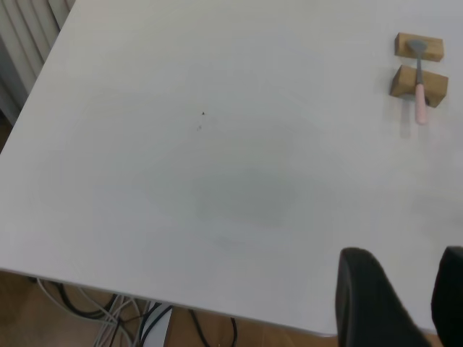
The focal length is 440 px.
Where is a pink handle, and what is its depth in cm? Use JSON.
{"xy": [420, 108], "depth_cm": 54.9}
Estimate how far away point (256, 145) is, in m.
0.55
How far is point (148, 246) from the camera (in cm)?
48.5
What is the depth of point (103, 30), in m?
0.62
